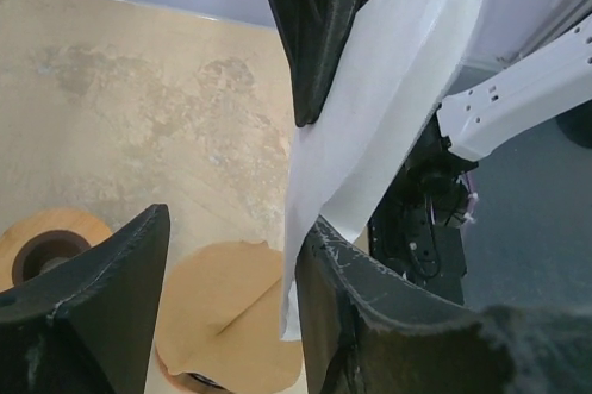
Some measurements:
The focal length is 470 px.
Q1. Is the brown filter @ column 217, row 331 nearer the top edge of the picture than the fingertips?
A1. no

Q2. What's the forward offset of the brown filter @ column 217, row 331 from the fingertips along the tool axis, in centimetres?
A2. 2.3 centimetres

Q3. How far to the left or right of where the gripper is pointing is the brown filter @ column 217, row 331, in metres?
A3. left by 0.016 metres

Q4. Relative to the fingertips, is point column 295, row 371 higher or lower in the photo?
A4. lower

